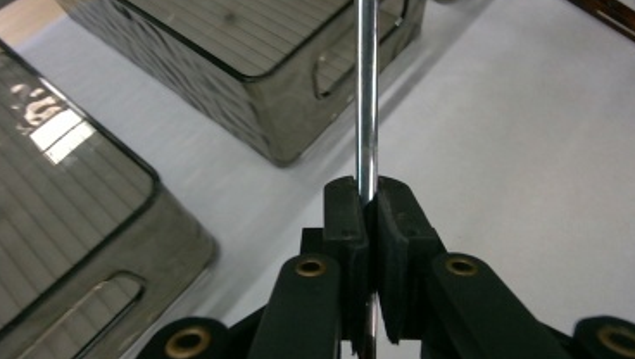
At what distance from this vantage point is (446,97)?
9.39 inches

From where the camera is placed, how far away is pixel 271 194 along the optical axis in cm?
21.8

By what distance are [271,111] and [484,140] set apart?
0.423ft

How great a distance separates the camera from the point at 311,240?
0.09 m

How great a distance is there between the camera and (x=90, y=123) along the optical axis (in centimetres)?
15.8

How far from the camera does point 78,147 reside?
0.25 m

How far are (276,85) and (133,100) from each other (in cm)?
14.7

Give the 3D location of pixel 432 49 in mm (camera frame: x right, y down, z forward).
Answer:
(81, -92, 260)

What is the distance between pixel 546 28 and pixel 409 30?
0.10 m

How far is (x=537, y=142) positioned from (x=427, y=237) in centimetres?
18.1

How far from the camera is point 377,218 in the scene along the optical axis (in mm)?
94

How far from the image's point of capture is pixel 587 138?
0.21 meters

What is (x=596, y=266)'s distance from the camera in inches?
7.06

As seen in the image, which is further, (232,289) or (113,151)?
(113,151)

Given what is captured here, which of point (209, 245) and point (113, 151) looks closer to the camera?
point (209, 245)

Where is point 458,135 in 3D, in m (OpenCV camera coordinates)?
(0.086, -0.027, 0.224)

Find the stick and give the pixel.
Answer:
(364,78)

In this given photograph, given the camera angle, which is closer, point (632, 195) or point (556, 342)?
point (556, 342)
